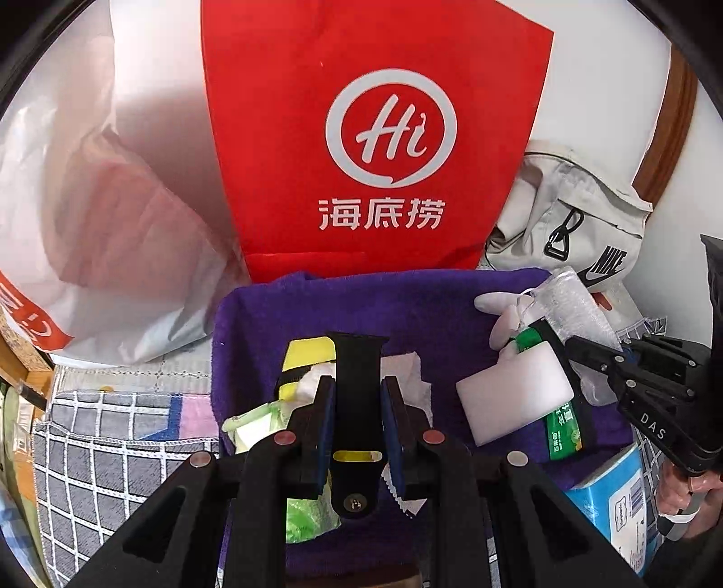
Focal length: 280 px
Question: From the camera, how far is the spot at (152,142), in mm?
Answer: 178

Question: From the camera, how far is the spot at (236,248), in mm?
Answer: 232

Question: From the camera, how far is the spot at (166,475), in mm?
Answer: 146

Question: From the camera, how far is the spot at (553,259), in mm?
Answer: 247

